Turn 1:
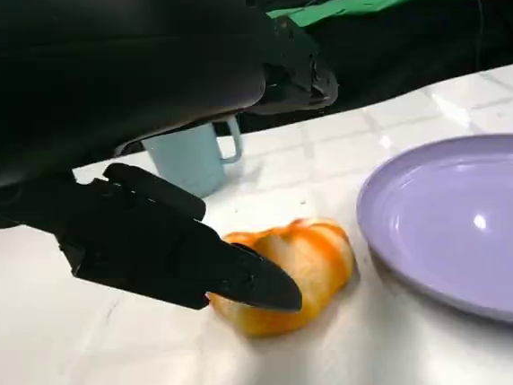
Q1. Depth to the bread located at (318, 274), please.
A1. It's roughly 21.9 cm from the lens.

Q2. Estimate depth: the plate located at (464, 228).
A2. That's 25.2 cm.

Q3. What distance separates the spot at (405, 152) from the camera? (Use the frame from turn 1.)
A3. Roughly 31.1 cm from the viewpoint.

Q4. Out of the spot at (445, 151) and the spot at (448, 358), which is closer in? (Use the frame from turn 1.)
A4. Pretty sure it's the spot at (448, 358).

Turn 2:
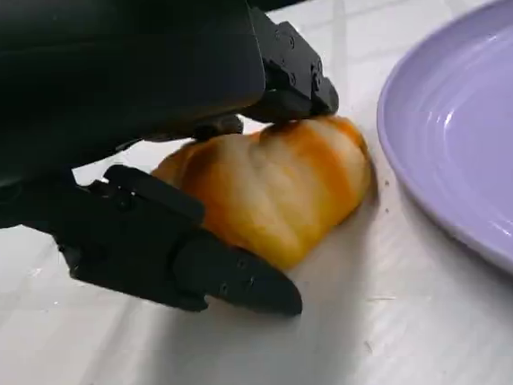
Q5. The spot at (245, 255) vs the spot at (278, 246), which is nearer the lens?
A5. Closer: the spot at (245, 255)

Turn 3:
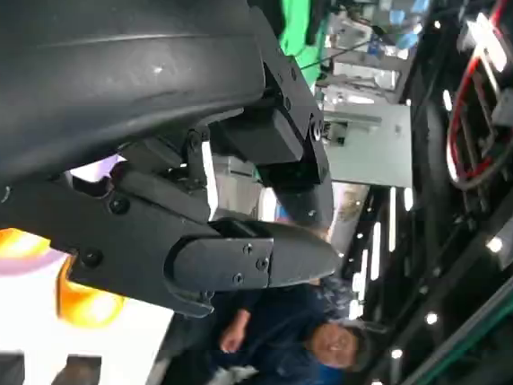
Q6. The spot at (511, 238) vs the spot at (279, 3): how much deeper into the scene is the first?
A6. 197.0 cm behind.

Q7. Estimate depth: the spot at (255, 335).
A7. About 133.8 cm.

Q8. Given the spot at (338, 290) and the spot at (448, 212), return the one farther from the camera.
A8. Probably the spot at (448, 212).

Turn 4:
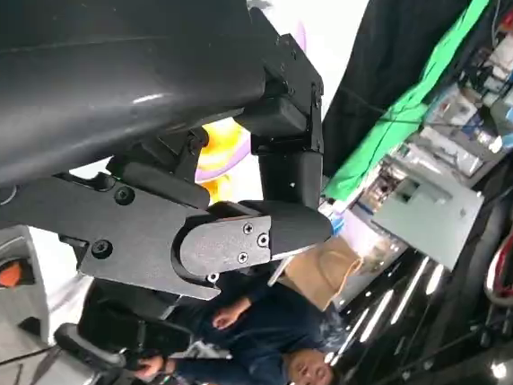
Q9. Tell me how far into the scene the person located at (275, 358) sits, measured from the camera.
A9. Roughly 146.6 cm from the viewpoint.

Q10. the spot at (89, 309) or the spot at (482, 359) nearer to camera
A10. The spot at (89, 309) is closer.

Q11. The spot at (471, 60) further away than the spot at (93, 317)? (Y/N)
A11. Y

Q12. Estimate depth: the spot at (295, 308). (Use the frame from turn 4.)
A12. It's about 156.1 cm away.

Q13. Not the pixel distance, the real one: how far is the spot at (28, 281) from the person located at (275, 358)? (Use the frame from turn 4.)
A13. They're about 98.7 cm apart.

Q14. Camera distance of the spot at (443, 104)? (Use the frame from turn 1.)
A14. 45.4 cm or so.

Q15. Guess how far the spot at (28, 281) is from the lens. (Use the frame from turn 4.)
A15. Roughly 127.7 cm.

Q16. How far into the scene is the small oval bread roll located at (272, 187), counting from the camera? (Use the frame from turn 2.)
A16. The depth is 13.1 cm.

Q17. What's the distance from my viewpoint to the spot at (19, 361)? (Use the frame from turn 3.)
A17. It's about 26.3 cm away.

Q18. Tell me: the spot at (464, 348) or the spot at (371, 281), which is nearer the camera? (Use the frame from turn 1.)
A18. The spot at (464, 348) is in front.

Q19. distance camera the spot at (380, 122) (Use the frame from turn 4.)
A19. It's roughly 88.9 cm from the lens.

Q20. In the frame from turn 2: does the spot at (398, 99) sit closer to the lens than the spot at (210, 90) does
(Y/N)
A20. N

